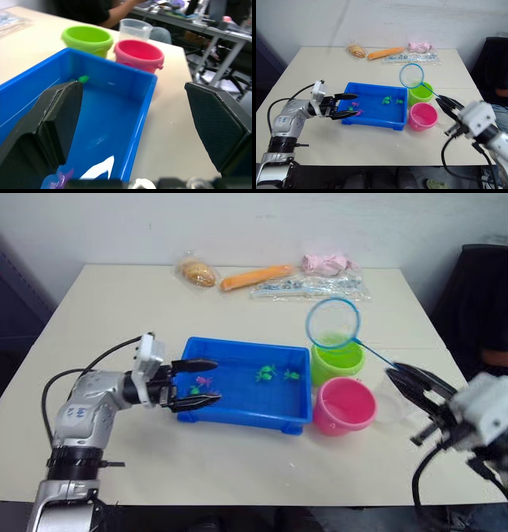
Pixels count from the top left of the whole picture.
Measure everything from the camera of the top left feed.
Depth-wise, how much farther is the person at 114,7 than the spot at pixel 232,140, in centimetres?
87.1 cm
Distance, the spot at pixel 194,18 to the person at 114,7, in centimetres?
55.9 cm
Which of the spot at pixel 49,173 and the spot at pixel 13,28 is the camera farther from?
The spot at pixel 13,28
Judging from the image, how far is the spot at pixel 49,173 from the spot at pixel 71,31, in centimetres?
37.6 cm
